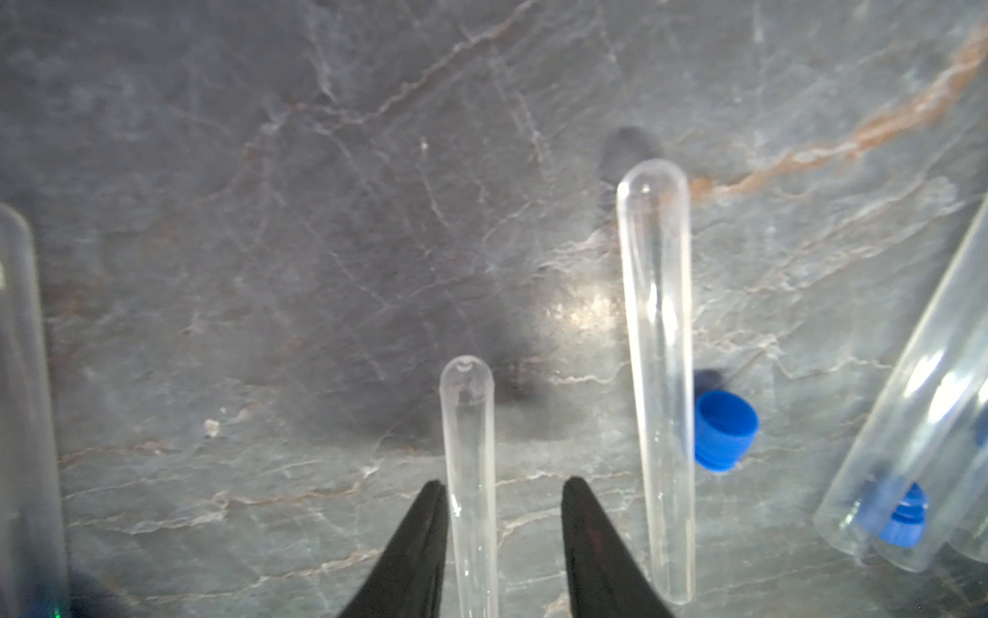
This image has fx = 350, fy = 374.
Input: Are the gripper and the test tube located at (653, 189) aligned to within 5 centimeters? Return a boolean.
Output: false
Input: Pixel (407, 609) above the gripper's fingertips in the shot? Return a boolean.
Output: false
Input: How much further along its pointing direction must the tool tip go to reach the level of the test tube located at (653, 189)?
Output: about 1.2 centimeters
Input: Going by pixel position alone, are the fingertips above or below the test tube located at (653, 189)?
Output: below
